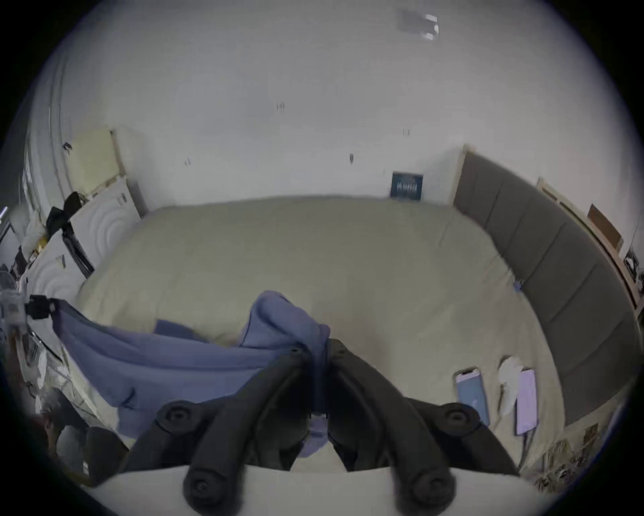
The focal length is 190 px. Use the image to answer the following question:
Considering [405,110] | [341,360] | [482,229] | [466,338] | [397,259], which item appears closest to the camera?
[341,360]

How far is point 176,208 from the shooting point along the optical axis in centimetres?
96.1

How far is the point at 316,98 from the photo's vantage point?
0.688 metres

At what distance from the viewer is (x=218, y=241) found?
0.649 metres

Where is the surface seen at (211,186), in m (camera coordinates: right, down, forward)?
(-0.689, -0.444, 1.007)

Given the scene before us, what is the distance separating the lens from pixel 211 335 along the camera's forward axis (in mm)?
370

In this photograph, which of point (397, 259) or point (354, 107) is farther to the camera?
point (354, 107)

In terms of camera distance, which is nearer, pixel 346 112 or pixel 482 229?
pixel 482 229

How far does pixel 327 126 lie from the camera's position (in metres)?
0.782

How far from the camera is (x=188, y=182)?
982 mm

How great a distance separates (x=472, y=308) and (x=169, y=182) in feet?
5.569

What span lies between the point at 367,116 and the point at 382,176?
1.065 feet

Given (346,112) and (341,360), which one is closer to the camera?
(341,360)

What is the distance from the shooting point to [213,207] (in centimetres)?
90.6

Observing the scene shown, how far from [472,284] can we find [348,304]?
36.8 cm

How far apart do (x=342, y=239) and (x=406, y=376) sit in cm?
45.2

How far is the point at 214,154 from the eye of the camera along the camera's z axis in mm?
874

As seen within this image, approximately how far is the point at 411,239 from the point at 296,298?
438 mm

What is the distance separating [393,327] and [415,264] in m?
0.224

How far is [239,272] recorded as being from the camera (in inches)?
20.43

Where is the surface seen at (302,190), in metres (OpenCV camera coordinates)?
(-0.111, -0.373, 1.012)

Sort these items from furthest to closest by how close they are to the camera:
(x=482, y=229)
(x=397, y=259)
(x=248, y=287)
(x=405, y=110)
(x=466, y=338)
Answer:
(x=405, y=110), (x=482, y=229), (x=397, y=259), (x=248, y=287), (x=466, y=338)

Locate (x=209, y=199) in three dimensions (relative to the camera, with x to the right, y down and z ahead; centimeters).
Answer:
(-73.1, -38.2, 106.3)
